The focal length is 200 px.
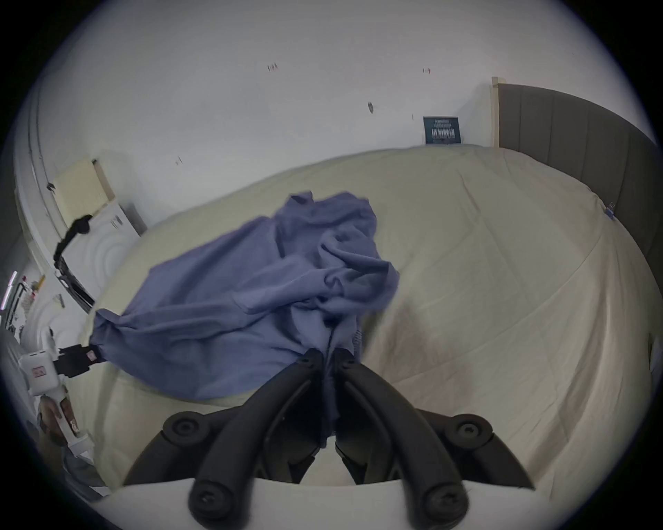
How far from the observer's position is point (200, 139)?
67.7 cm

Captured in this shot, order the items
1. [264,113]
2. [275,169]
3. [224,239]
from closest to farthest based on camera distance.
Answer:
[224,239] → [264,113] → [275,169]

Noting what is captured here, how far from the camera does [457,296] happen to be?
0.579 feet

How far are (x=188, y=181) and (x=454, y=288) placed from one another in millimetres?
1211

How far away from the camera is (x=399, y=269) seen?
0.223 metres

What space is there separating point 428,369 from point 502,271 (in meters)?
0.153

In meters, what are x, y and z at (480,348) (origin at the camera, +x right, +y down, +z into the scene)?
(0.134, 0.075, 0.134)

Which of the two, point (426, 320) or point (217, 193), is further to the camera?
point (217, 193)

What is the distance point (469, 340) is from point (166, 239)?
92.1 cm

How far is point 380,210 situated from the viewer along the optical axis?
326mm

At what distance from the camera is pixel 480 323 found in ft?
0.488

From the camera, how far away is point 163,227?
786 mm

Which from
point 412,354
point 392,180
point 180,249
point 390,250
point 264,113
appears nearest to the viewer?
point 412,354

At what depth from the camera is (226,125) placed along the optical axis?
25.48 inches

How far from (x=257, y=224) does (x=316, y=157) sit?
1.855ft

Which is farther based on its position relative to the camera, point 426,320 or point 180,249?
point 180,249

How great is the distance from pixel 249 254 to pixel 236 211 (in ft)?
0.974

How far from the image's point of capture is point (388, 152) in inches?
24.46

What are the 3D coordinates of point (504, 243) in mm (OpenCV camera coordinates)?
(239, -31, 201)

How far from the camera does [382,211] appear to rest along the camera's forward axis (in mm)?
322

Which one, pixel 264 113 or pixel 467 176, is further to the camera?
pixel 264 113

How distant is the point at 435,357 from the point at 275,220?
0.310 m

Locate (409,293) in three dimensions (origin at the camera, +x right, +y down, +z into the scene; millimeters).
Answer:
(82, 30, 197)
